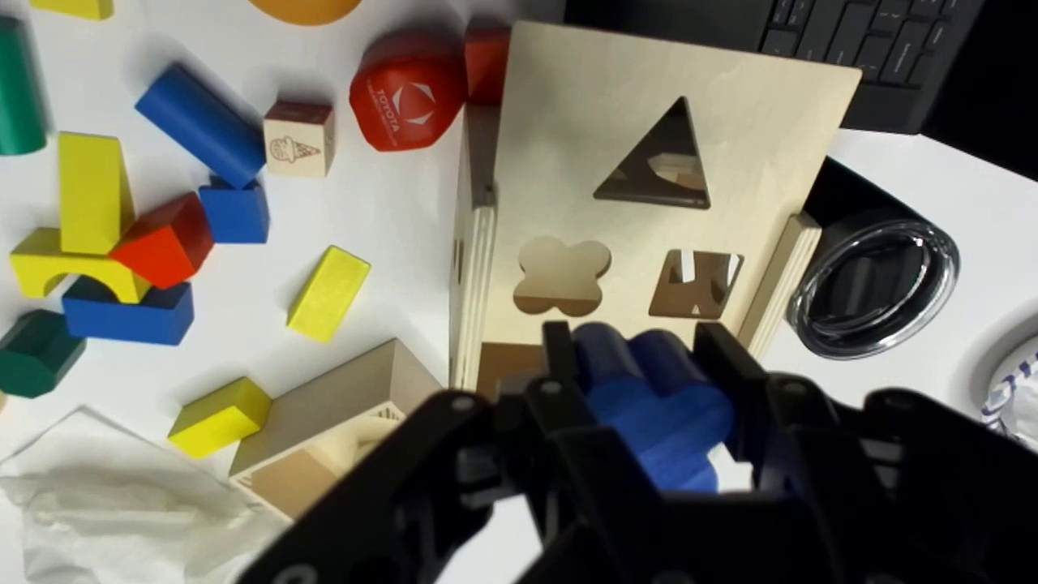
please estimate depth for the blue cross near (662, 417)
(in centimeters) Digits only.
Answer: 13.6
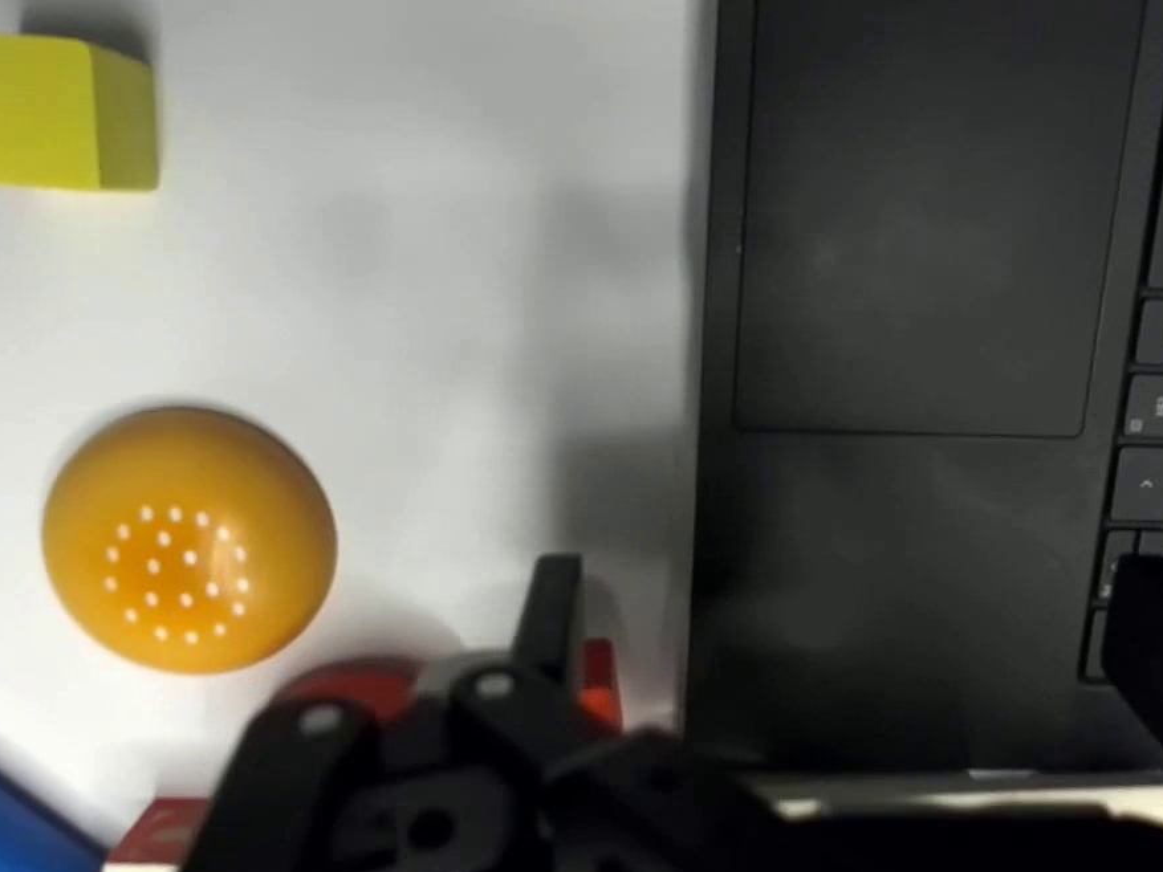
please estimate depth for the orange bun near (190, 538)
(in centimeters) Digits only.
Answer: 23.4
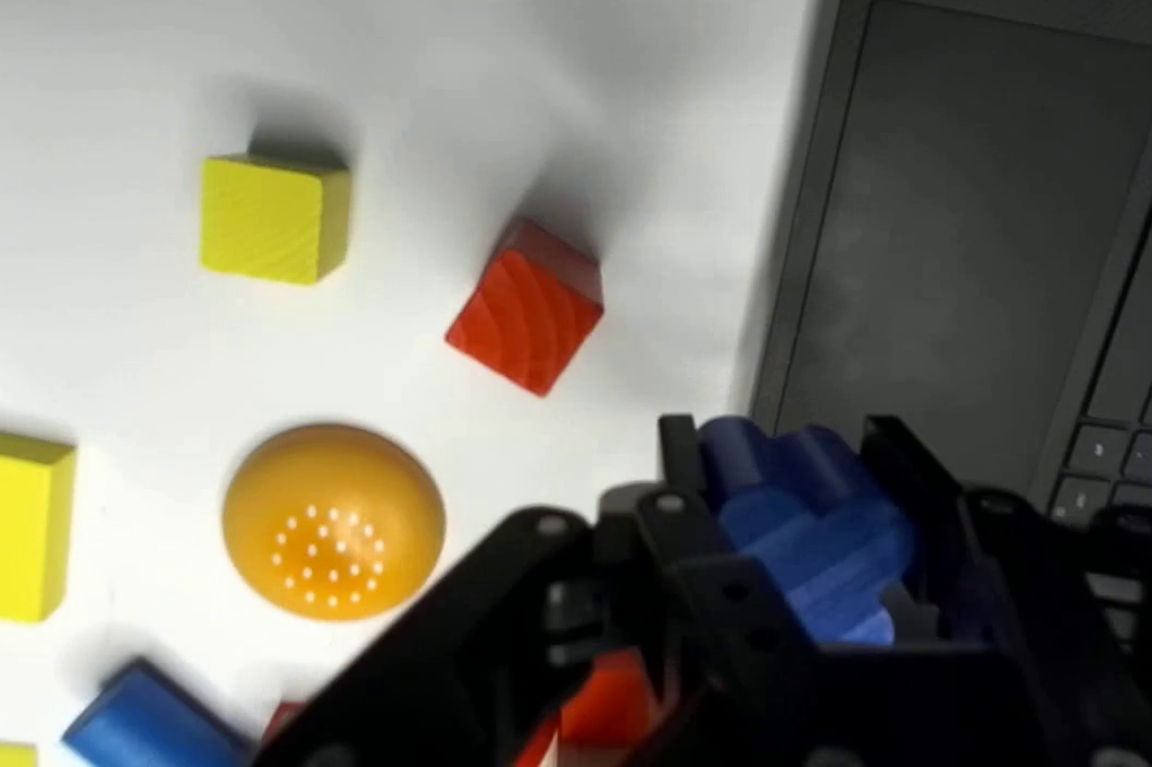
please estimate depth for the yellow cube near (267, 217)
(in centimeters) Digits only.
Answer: 20.7
